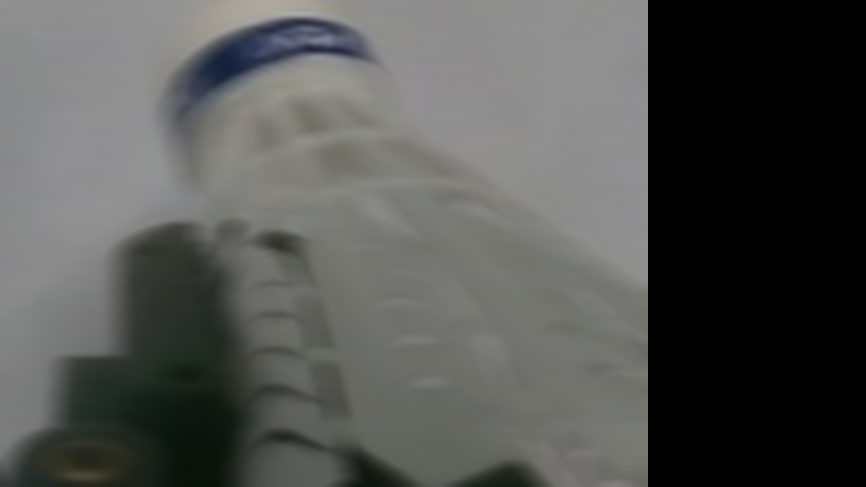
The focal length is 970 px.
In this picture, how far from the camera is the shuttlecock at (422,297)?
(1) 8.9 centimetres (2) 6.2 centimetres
(1) 8.9 centimetres
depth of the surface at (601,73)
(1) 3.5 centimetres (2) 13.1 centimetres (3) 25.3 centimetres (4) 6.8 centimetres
(3) 25.3 centimetres
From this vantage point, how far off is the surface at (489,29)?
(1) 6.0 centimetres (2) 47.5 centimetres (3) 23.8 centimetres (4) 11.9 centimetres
(3) 23.8 centimetres
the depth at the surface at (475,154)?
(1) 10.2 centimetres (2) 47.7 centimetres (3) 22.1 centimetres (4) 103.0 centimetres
(3) 22.1 centimetres
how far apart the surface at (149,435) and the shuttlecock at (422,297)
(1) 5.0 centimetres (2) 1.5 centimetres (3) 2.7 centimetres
(3) 2.7 centimetres
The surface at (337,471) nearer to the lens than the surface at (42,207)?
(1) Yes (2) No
(1) Yes
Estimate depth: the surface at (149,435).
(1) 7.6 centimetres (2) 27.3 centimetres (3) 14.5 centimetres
(1) 7.6 centimetres
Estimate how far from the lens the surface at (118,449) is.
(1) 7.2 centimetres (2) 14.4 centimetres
(1) 7.2 centimetres
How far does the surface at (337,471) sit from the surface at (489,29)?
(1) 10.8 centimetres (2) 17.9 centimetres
(2) 17.9 centimetres
